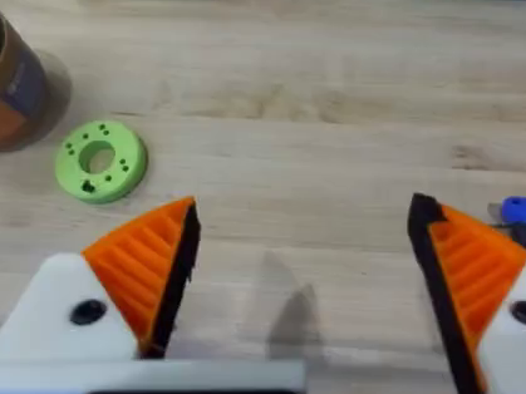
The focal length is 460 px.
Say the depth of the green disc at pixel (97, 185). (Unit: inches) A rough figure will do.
18
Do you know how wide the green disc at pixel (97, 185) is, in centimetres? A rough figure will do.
9
